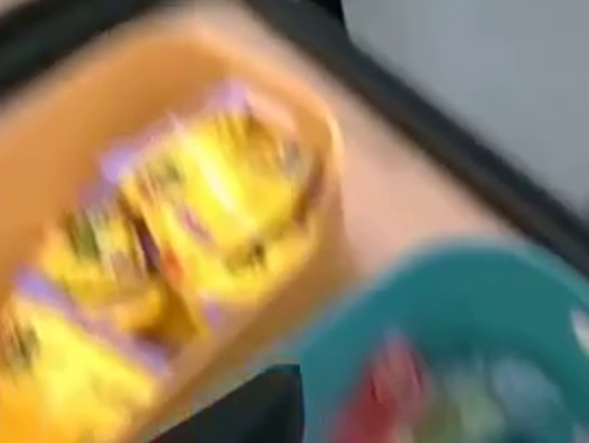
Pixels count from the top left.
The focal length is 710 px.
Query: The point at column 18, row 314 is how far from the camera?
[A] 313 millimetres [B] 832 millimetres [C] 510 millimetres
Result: A
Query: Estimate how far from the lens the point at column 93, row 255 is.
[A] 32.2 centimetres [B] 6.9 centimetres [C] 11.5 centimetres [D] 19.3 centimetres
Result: A
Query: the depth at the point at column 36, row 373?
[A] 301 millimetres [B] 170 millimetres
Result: A
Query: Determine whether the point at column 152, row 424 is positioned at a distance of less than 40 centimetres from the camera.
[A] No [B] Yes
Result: B
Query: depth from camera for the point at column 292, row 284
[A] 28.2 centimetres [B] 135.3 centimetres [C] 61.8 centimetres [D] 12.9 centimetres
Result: A
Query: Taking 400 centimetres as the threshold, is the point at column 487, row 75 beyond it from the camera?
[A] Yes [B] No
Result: B
